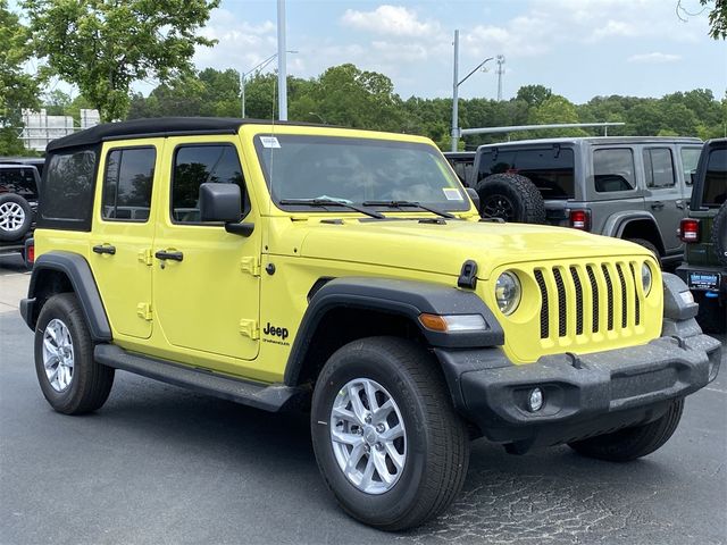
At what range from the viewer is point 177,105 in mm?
18281

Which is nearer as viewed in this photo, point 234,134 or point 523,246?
point 523,246

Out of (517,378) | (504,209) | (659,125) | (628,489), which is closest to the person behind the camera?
(517,378)

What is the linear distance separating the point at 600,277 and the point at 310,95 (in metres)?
23.6

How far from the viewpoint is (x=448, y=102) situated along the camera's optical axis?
74500 mm

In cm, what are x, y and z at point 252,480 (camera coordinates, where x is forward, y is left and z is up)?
(450, 60, -113)

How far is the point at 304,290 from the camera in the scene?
4.25m

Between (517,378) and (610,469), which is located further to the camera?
(610,469)

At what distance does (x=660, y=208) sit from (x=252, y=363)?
23.7 ft

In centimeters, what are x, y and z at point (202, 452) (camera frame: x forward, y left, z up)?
(501, 97, -108)

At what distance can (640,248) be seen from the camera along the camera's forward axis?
4.29 m

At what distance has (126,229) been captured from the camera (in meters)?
5.47

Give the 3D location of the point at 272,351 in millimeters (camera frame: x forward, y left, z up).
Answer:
(4398, 483, -417)

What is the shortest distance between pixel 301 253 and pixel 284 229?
0.74ft

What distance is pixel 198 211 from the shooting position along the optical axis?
4.95 metres

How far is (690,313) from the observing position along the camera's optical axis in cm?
437

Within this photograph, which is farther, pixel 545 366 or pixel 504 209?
pixel 504 209

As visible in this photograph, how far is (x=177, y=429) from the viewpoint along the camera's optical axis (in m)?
5.54

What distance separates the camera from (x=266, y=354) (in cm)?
443

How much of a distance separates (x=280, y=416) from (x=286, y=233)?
1.91m

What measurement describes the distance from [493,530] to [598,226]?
6.22 metres

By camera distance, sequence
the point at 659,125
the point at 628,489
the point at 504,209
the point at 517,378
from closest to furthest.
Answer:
the point at 517,378, the point at 628,489, the point at 504,209, the point at 659,125

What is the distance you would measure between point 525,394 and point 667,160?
26.5 ft
